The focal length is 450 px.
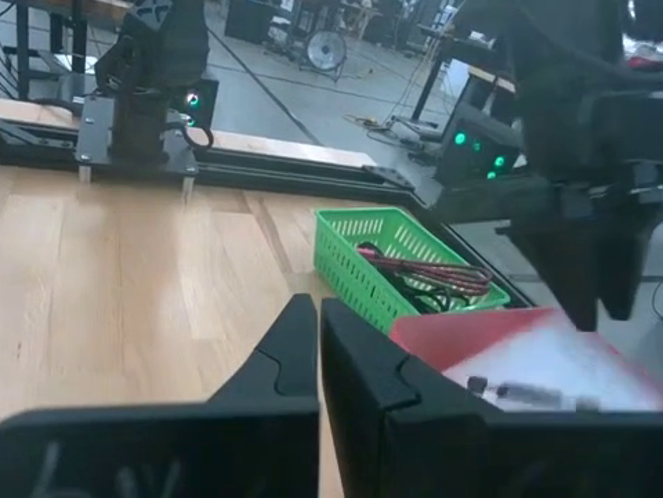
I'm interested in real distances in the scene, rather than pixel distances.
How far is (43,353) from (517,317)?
0.34 meters

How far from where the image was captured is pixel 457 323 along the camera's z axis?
337 mm

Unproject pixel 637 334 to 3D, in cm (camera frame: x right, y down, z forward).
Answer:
(158.5, 44.3, 250.6)

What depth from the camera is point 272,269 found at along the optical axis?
41.6 cm

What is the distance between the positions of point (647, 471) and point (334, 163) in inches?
24.94

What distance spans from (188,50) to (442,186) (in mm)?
3343

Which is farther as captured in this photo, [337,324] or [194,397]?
[194,397]

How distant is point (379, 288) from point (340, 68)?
4.70 metres

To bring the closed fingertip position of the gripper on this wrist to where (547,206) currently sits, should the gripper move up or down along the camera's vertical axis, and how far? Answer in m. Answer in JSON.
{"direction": "up", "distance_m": 0.040}

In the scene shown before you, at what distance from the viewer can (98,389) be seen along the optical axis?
0.25 meters

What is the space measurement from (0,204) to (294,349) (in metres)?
0.40

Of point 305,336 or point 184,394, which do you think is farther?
point 184,394

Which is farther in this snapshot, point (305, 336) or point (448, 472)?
point (305, 336)

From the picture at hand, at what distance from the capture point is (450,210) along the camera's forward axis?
264 millimetres

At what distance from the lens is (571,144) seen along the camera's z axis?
26.5cm

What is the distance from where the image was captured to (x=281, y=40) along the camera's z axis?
4534 millimetres

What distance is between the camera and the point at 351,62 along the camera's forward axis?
15.241 feet

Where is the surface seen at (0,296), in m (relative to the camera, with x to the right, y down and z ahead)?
(-0.223, 0.032, 0.281)

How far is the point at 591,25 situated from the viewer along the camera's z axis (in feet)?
0.85

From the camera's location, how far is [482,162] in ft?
11.20

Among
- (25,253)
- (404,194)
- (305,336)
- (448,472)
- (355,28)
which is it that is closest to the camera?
(448,472)

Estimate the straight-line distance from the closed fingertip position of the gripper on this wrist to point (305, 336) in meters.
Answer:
0.03

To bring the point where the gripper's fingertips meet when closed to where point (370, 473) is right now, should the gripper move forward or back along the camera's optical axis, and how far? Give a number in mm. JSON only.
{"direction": "back", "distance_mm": 40}

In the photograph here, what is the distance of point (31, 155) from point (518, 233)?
1.449 ft

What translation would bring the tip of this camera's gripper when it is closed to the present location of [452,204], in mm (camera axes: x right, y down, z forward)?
(68, -43, 152)

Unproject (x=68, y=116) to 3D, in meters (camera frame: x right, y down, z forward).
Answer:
(-0.327, -0.164, 0.527)

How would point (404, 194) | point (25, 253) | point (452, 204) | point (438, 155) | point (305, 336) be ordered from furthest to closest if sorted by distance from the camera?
point (438, 155) → point (404, 194) → point (25, 253) → point (452, 204) → point (305, 336)
